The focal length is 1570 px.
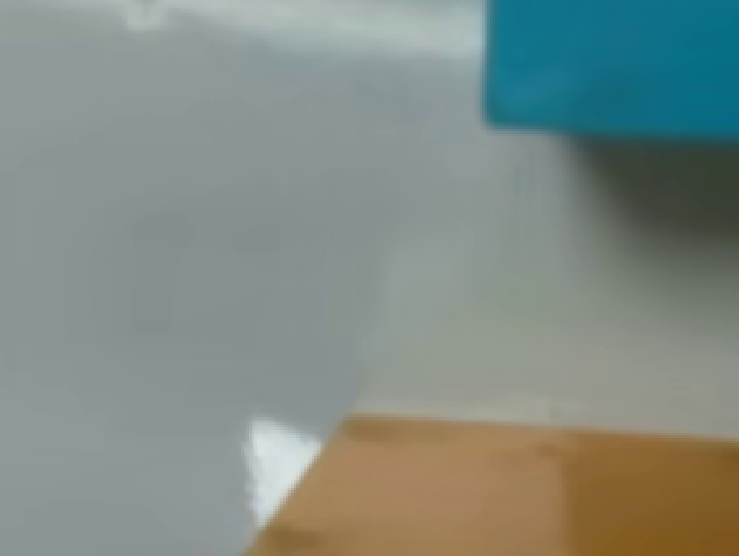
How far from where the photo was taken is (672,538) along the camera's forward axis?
116mm

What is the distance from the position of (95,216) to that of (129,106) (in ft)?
0.037

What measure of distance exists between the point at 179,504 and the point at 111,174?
0.109 ft

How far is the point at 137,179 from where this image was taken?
0.152 metres

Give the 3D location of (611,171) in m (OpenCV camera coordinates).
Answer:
(0.022, -0.010, 0.143)

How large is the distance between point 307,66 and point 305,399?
0.032 metres

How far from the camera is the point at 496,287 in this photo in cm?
14.7

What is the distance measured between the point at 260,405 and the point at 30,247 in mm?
27

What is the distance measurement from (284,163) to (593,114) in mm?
48

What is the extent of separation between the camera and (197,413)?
0.511 ft

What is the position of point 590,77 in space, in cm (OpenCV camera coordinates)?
(1.5, -1.4, 10.6)

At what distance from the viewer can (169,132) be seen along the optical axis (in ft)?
0.496

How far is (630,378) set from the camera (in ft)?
0.480

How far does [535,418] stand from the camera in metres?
0.149

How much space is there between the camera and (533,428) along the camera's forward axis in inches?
5.85

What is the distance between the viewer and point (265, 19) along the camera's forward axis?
147 millimetres

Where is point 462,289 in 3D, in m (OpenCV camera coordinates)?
(0.009, 0.001, 0.148)

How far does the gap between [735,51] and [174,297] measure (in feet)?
0.223
